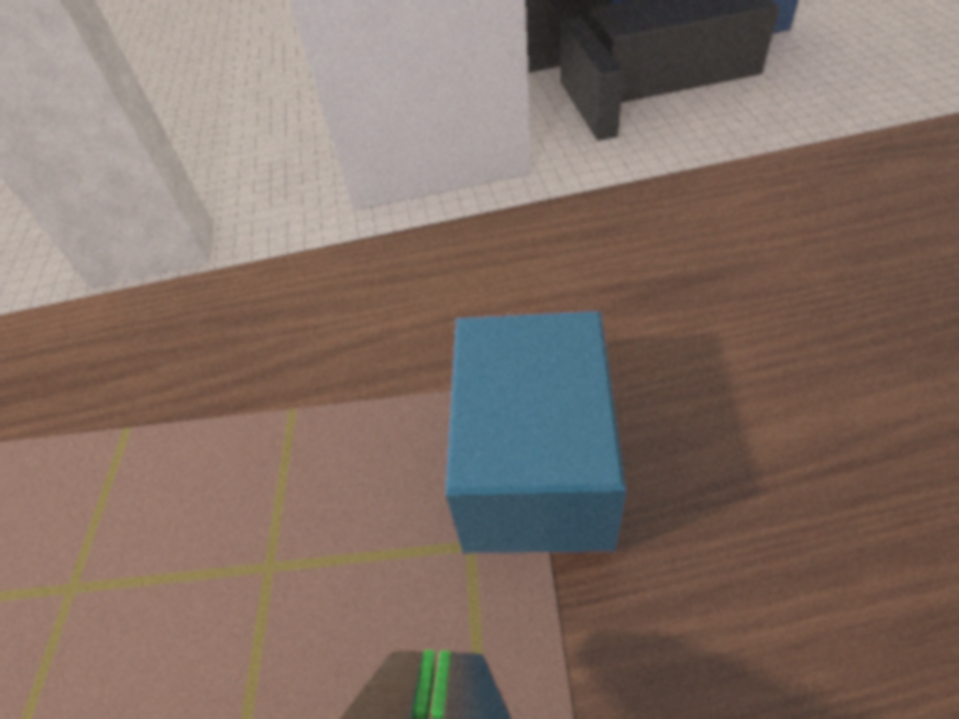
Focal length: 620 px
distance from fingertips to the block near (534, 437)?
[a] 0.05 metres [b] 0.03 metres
[a] 0.05 metres
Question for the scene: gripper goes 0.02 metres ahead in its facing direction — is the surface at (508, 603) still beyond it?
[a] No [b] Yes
[b] Yes
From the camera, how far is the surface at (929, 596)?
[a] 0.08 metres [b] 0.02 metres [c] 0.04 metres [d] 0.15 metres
[d] 0.15 metres
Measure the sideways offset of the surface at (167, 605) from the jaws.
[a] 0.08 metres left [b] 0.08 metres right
[a] 0.08 metres left
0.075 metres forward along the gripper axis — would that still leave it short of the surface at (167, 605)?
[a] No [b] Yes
[a] No
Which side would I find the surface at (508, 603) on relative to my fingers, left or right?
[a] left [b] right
[b] right
